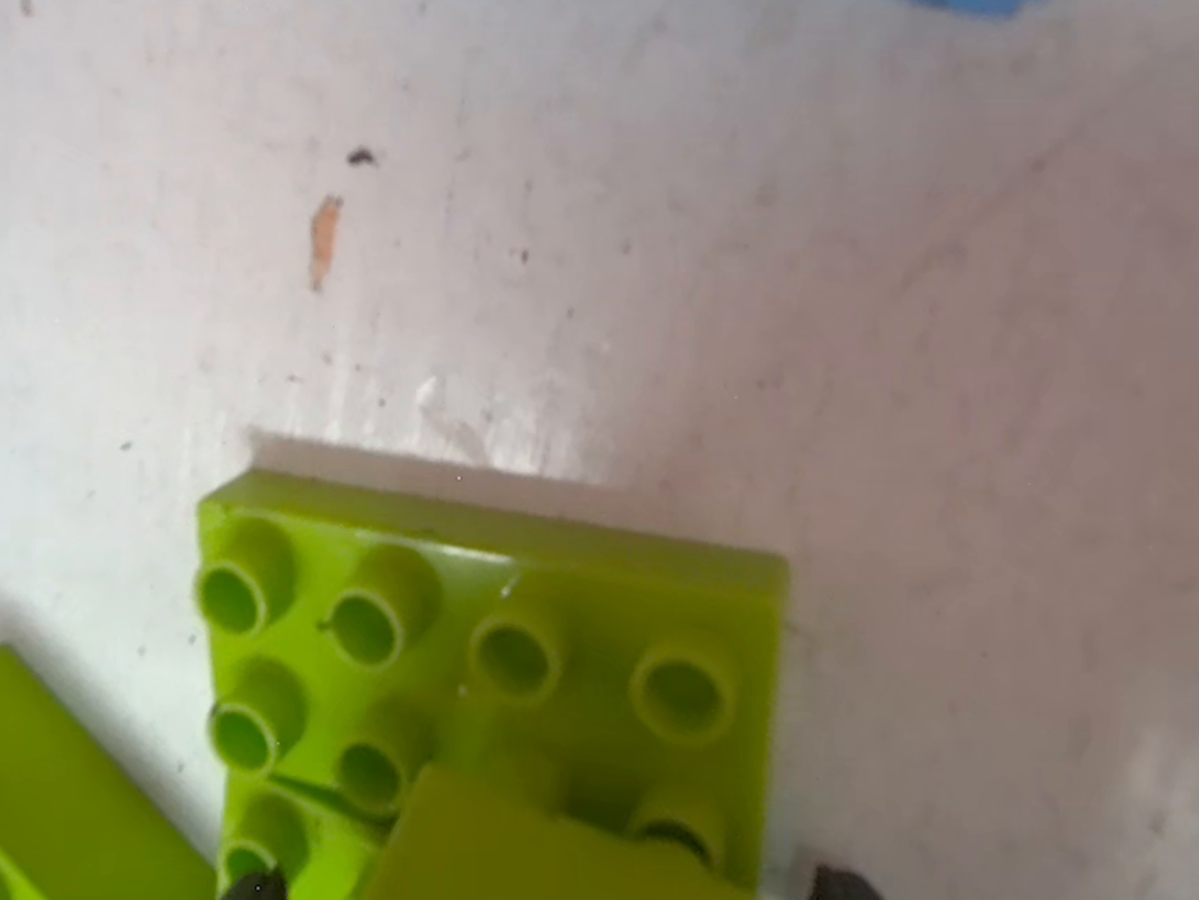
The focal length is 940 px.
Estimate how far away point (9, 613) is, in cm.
13.2
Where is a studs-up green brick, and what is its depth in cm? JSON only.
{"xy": [417, 629], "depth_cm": 9.3}
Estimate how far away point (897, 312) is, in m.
0.083
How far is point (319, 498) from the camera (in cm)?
10.3
